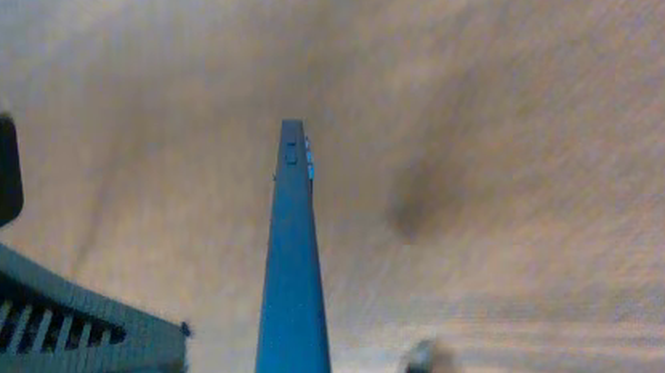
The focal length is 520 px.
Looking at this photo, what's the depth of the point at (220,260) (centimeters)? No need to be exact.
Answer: about 28 cm
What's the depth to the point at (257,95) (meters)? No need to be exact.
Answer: about 0.28 m
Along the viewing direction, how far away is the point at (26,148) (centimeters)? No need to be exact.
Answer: about 44 cm
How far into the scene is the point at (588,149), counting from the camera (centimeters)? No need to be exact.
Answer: about 18 cm
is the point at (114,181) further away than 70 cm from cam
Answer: nope
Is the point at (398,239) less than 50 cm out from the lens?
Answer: yep
